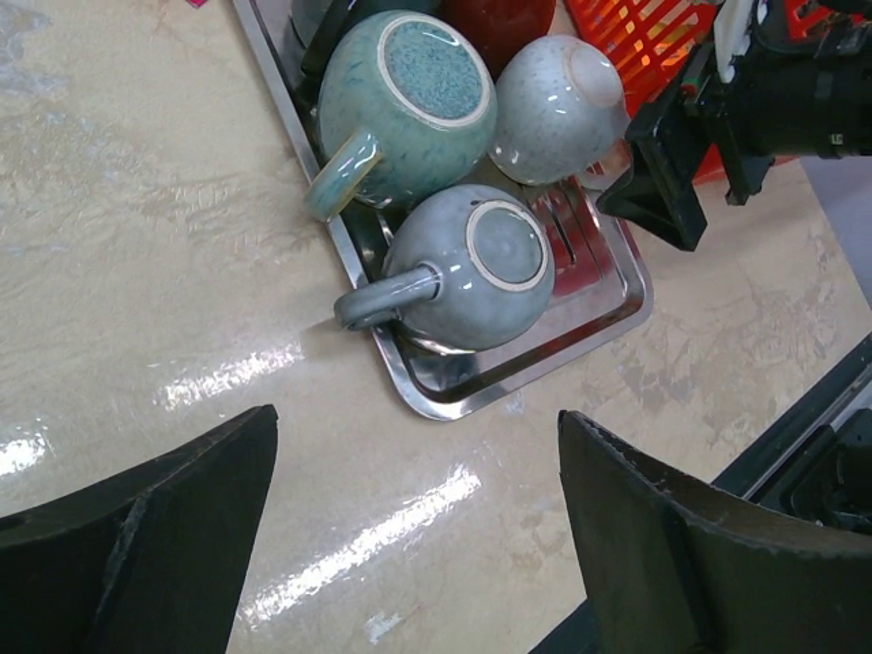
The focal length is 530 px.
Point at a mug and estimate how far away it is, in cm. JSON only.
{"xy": [406, 105], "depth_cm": 28.1}
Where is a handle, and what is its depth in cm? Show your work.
Location: (371, 305)
Edge pixels: (337, 318), (440, 277)
Size in the image = √((440 − 337)² + (318 − 277)²) = 111 px
Physical size ≈ 5.8 cm
Depth = focal length × physical size ÷ size in the image = 530 × 5.8 ÷ 111 = 27.7 cm
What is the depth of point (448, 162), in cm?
30.3
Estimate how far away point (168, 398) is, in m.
0.273
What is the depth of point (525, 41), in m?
0.389
